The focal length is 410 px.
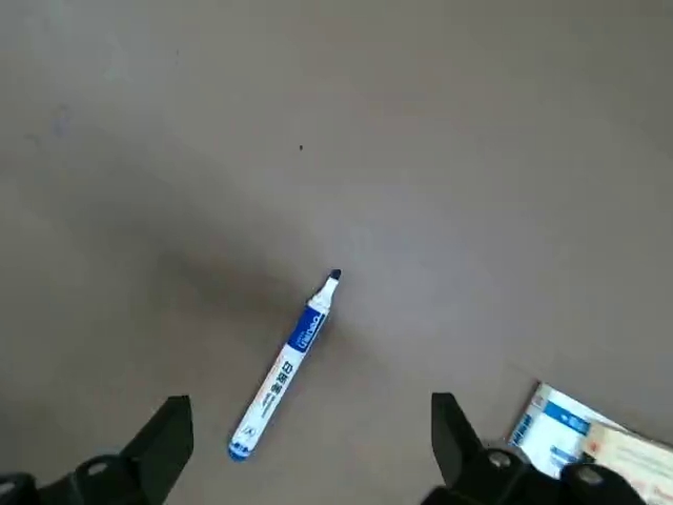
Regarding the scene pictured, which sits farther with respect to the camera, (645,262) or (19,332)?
(645,262)

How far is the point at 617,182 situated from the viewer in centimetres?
28.7

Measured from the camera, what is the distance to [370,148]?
0.904 ft

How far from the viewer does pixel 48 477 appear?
0.855ft

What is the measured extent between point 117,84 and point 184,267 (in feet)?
0.423

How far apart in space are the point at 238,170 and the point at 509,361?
0.225 meters

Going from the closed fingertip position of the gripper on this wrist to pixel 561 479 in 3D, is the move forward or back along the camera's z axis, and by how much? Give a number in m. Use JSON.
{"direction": "back", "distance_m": 0.060}

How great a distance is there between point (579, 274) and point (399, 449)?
17.5 centimetres

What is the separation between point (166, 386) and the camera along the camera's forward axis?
0.265 meters

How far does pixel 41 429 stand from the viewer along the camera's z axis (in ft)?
0.856

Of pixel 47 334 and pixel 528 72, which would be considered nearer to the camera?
pixel 47 334

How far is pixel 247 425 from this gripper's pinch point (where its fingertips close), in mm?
124

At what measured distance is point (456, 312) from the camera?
0.277 metres

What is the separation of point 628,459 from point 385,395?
0.526 ft

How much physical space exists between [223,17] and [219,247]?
0.155 metres

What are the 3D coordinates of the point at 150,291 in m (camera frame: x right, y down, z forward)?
(-0.122, 0.025, 0.265)

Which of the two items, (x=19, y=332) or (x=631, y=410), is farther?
(x=631, y=410)

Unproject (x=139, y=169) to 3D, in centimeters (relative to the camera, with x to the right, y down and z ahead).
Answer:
(-13.0, -5.6, 26.6)

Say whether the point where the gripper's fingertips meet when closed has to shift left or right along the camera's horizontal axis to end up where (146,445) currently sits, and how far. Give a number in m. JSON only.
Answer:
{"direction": "left", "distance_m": 0.043}

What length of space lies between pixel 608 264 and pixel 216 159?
28.1 centimetres

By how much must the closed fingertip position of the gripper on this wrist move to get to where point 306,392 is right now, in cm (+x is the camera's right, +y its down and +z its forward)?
(-1.2, 3.8, 11.5)

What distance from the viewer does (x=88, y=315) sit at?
0.863ft

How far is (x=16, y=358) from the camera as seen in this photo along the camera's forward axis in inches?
10.26

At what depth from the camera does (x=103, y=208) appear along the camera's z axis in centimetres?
26.5

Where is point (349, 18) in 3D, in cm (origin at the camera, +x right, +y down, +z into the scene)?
(0.8, -16.2, 27.7)
